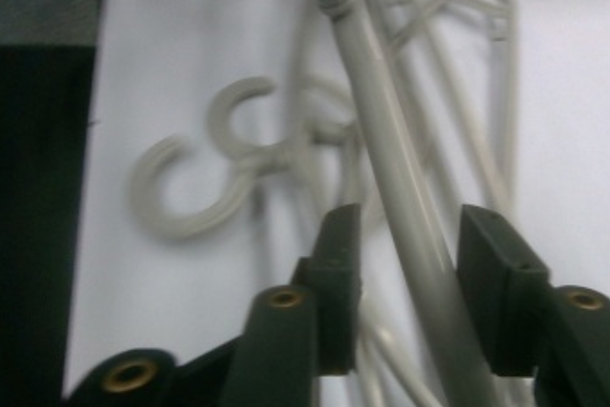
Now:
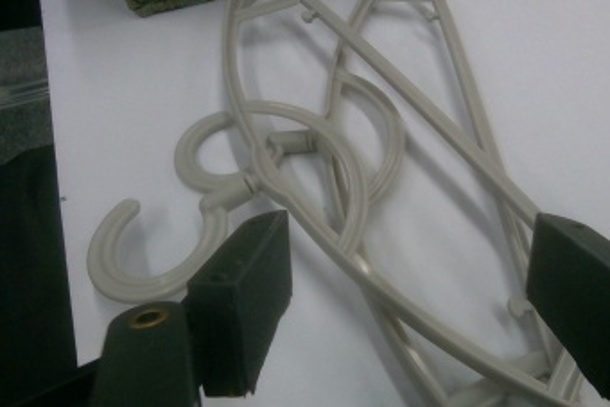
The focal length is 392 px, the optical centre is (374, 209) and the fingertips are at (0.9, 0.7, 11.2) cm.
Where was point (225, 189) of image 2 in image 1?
[250, 161]
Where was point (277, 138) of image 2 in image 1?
[313, 124]
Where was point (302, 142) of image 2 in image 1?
[336, 135]
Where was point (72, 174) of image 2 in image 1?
[111, 99]
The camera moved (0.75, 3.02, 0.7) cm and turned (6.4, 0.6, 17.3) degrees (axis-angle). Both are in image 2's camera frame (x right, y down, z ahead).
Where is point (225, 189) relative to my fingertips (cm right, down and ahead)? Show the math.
In image 1: (250, 161)
Lens distortion: small
Without the rotation = (250, 161) rotated by (-6.4, -0.6, -17.3) degrees = (244, 244)
Shift in y = 244 - 189 = 55 px
Pixels from centre = 244 - 209 = 35 px
Depth = (focal length · move down - pixels from centre · move ahead) / shift = (392 · 3.02 - 35 · 0.7) / 55 = (1183.84 - 24.5) / 55 = 1159.34 / 55 = 21.1 cm
Right of the camera = (x - centre x) · depth / focal length = (225 - 374) · 21.1 / 392 = -8.0 cm
Down from the camera = (y - centre y) · depth / focal length = (189 - 209) · 21.1 / 392 = -1.1 cm
Offset = (right, down, depth) - fingertips = (-8.0, -1.1, 21.1) - (0.9, 0.7, 11.2) = (-8.9, -1.8, 9.9) cm
Would the fingertips close on that exact spot? no
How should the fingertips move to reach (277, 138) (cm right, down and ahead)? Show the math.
In image 1: (313, 124)
Lens distortion: small
Without the rotation = (313, 124) rotated by (-6.4, -0.6, -17.3) degrees = (294, 190)
Shift in y = 190 - 138 = 52 px
Pixels from centre = 190 - 209 = -19 px
Depth = (focal length · move down - pixels from centre · move ahead) / shift = (392 · 3.02 - (-19) · 0.7) / 52 = (1183.84 - (-13.3)) / 52 = 1197.14 / 52 = 23.0 cm
Right of the camera = (x - centre x) · depth / focal length = (277 - 374) · 23.0 / 392 = -5.7 cm
Down from the camera = (y - centre y) · depth / focal length = (138 - 209) · 23.0 / 392 = -4.2 cm
Offset = (right, down, depth) - fingertips = (-5.7, -4.2, 23.0) - (0.9, 0.7, 11.2) = (-6.6, -4.9, 11.8) cm
Would the fingertips close on that exact spot? no
